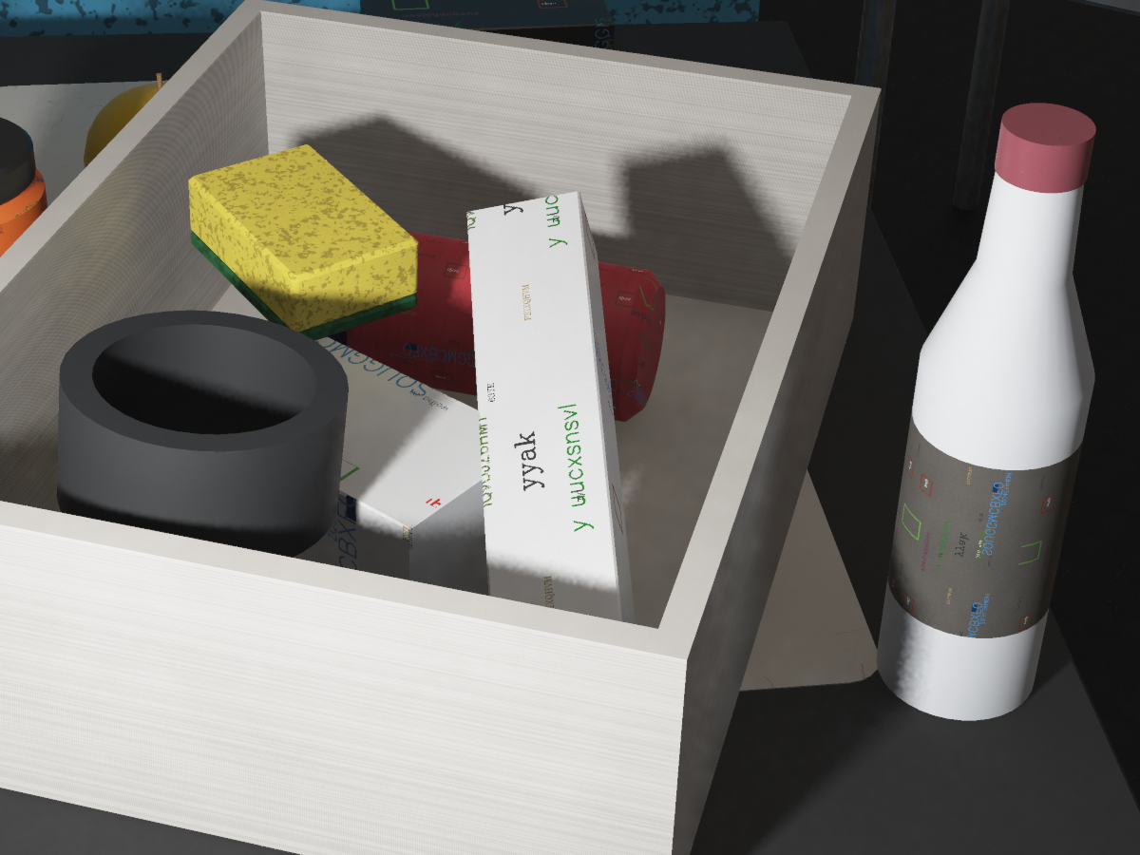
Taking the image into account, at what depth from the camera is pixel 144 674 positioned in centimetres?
72.0

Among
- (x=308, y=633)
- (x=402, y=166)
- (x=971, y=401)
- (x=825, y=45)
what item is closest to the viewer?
(x=308, y=633)

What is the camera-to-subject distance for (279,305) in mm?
863

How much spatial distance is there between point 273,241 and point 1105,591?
3.849ft

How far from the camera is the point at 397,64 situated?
1.02 meters

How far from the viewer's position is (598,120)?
1.01 metres

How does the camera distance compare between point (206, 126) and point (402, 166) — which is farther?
point (402, 166)

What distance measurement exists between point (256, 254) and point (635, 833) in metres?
0.30

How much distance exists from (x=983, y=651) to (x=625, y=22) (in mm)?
746

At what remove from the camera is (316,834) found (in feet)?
2.43

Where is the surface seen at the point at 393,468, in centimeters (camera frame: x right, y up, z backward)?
(-6.4, -1.5, -80.1)

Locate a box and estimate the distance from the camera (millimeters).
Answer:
[546,411], 777 millimeters

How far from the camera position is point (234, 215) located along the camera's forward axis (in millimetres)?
879

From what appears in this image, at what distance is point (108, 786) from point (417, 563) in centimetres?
13.2

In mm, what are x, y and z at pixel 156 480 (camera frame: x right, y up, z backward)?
(-135, -17, -715)

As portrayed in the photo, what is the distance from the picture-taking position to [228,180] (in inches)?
35.43

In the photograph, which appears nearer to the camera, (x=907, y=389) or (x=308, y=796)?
(x=308, y=796)

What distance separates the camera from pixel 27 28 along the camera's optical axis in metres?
1.40

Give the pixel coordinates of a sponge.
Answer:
[303,242]
